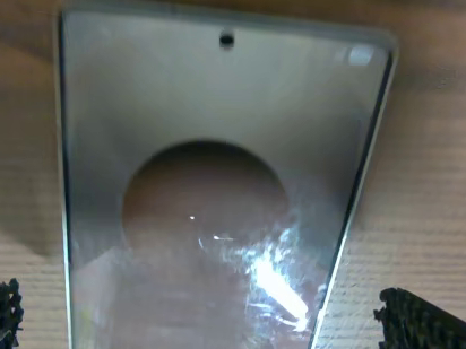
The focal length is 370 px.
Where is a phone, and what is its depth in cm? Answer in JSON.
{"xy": [222, 103], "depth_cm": 9.7}
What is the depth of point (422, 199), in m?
0.110
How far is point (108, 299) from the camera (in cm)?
12.1
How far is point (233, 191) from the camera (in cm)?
10.7
